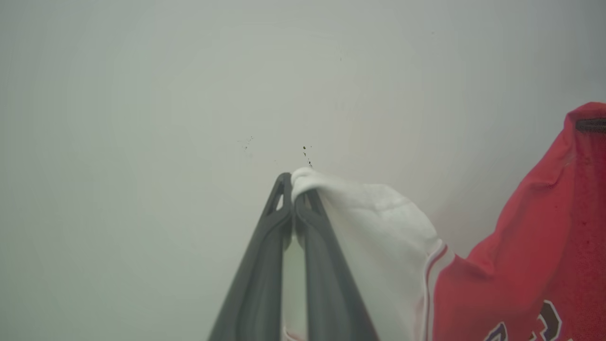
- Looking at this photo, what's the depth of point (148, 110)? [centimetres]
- 36.1 centimetres from the camera.
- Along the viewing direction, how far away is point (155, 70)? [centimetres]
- I'd say 35.9 centimetres.
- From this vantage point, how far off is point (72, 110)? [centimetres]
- I'd say 34.6 centimetres.
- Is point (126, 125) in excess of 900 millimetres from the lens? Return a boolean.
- false
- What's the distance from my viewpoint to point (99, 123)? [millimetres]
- Maybe 352 millimetres.
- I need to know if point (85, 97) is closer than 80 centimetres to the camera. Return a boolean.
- true
